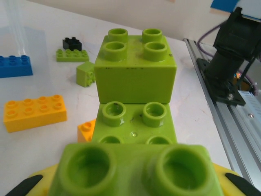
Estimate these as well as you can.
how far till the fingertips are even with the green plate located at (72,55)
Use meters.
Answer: 0.262
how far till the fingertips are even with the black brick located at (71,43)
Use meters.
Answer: 0.290
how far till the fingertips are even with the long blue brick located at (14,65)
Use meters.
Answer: 0.172
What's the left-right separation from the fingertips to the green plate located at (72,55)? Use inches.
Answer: 4.8 to the left
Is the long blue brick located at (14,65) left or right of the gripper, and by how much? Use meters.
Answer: 0.183 to the left
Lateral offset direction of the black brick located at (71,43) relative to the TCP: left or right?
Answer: left
